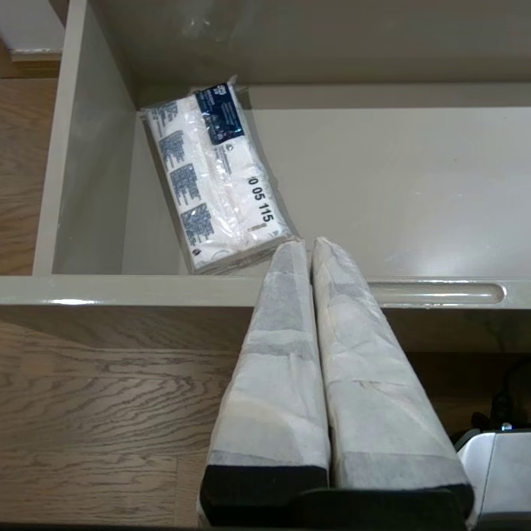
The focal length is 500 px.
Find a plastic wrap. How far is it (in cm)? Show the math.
Location: (231, 225)
Opposite edges: (169, 195), (262, 163)
Size in pixels = √((262 − 169)² + (195 − 163)²) = 98 px
Physical size ≈ 10.1 cm
Distance from the camera = focal length × physical size ÷ size in pixels = 500 × 10.1 ÷ 98 = 51.5 cm
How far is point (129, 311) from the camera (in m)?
0.325
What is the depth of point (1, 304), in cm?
31.4
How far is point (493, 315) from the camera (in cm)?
31.0
